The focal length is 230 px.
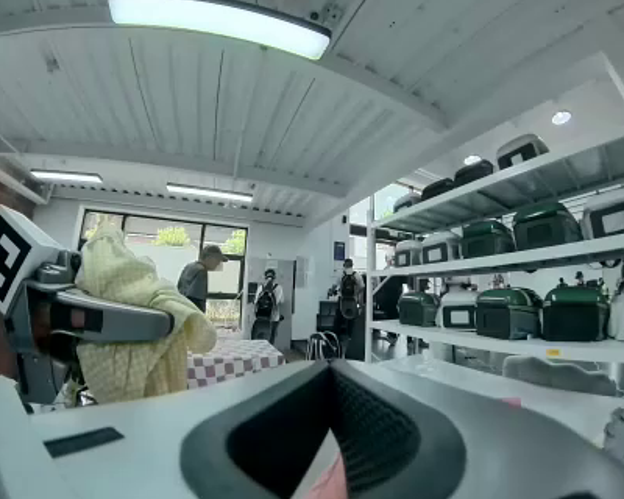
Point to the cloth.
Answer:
(139, 290)

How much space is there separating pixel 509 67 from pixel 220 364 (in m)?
3.03

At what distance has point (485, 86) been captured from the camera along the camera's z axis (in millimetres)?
1354

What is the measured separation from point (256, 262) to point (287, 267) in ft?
1.99

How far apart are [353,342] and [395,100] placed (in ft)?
7.40

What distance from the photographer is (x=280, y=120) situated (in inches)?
84.87

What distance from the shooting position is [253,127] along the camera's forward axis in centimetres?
225.0

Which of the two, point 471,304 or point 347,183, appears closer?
point 471,304

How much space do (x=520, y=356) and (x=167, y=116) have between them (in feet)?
12.00

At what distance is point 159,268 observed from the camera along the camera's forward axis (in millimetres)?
4181

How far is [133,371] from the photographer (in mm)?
166

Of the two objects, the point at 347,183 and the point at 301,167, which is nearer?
the point at 301,167

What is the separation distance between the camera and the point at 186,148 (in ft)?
8.56

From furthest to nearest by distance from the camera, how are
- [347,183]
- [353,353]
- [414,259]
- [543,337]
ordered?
[347,183] > [353,353] > [414,259] > [543,337]

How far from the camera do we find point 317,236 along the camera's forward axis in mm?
5190

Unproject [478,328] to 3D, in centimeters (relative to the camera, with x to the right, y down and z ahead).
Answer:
(90.2, 43.8, 107.4)

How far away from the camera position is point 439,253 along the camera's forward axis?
1.46m

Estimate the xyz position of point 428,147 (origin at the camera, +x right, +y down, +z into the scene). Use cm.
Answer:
(109.0, -98.0, 197.4)
